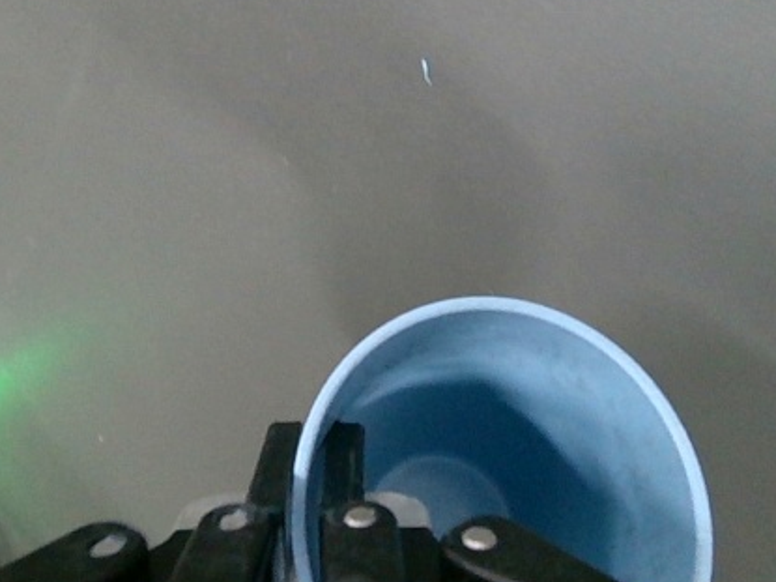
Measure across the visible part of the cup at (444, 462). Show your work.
Physical size ~ 8.1 cm
Opposite edges: (295, 464), (697, 460)
Size in pixels = sqrt((697 - 295)**2 + (464 - 460)**2) = 402 px
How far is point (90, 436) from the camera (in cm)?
46.6
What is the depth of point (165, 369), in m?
0.394
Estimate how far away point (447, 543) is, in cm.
11.1
